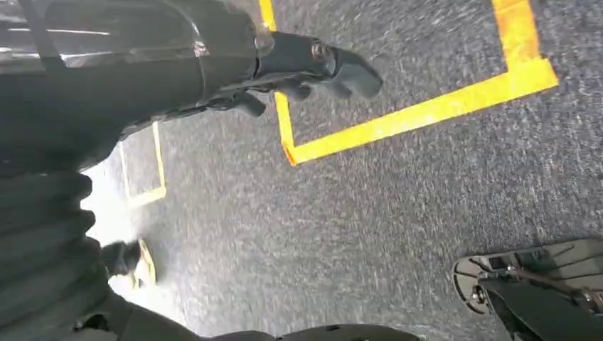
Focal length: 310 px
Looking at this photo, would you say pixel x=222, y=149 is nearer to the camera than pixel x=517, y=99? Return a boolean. False
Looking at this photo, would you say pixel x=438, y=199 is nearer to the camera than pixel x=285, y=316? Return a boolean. True
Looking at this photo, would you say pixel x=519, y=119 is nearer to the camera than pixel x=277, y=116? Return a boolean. True
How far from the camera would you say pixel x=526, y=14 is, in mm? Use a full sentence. Seen from the camera, pixel x=526, y=14 lies at a depth of 461 mm.
